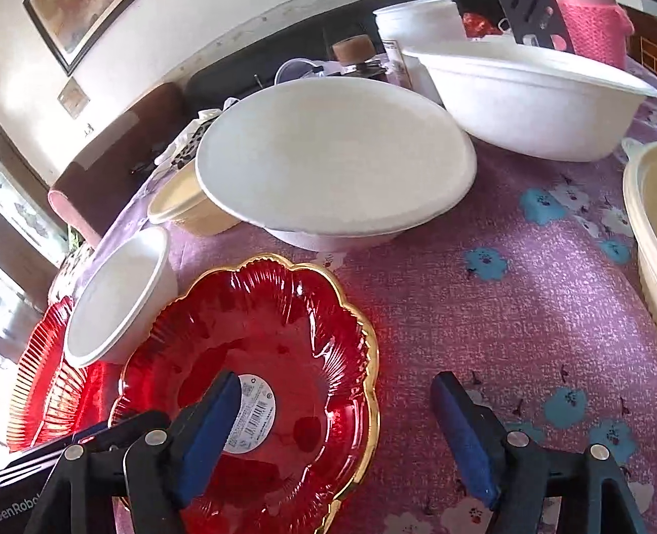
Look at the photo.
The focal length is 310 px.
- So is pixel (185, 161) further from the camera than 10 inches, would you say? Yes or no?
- Yes.
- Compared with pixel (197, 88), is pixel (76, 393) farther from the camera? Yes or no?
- No.
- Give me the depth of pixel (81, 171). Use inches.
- ~38.6 inches.
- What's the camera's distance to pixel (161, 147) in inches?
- ~51.5 inches.
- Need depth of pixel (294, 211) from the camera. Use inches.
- ~5.0 inches.
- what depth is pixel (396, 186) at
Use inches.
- ~5.5 inches.
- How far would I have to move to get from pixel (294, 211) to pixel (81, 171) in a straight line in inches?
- ~55.6 inches.
